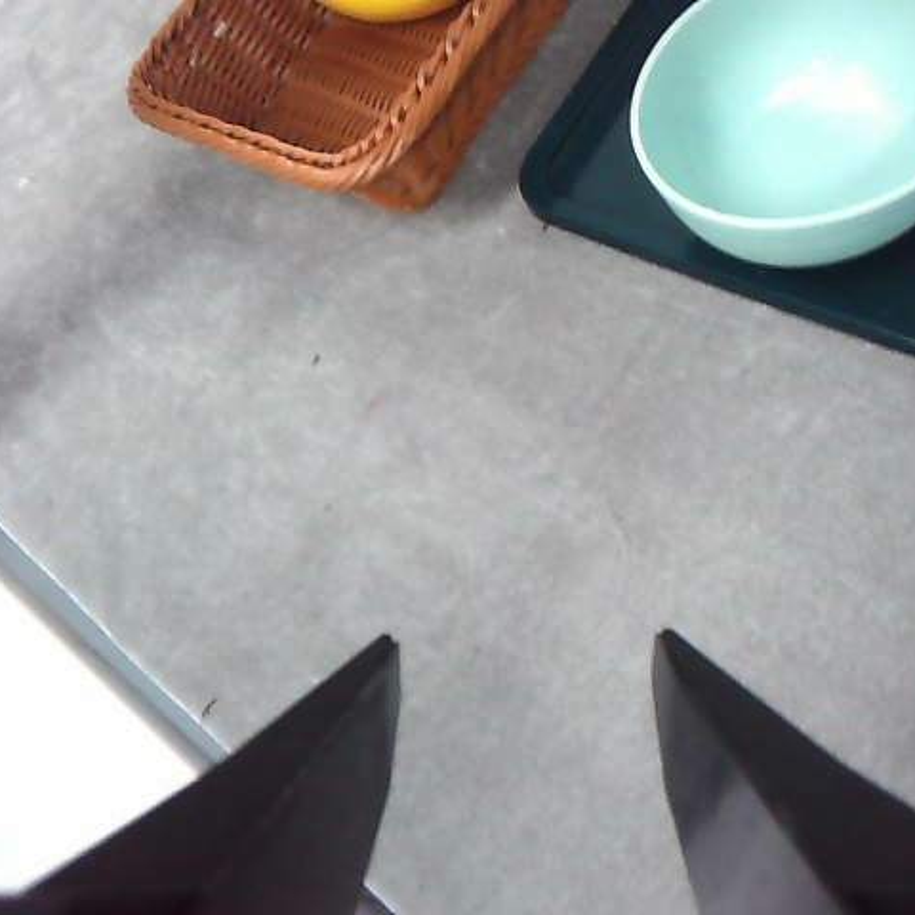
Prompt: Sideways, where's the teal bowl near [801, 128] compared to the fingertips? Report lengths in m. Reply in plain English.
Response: The left/right displacement of the teal bowl relative to the tool tip is 0.113 meters right.

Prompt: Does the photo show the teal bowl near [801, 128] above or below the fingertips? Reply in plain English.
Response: The teal bowl near [801, 128] appears above the fingertips in the photo.

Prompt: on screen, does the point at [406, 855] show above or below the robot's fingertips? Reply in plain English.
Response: The point at [406, 855] appears below the robot's fingertips in the image.

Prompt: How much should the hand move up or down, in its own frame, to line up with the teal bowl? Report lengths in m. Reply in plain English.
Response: Looking through the wrist camera, the vertical separation between the gripper's forward line and the teal bowl is 0.069 meters up.

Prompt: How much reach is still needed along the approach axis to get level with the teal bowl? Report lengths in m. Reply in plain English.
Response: The approach depth from the fingertips to the teal bowl is about 0.272 meters.

